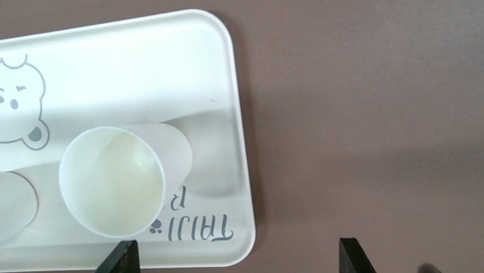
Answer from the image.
Which of the cup near 119,171 or the printed bear near 10,90 would a right-to-left scan of the image pass over first?
A. the cup B. the printed bear
A
The arm nudges the printed bear near 10,90 directly toward the cup near 119,171. In which image direction does the printed bear near 10,90 move, right or left?
A. left B. right
B
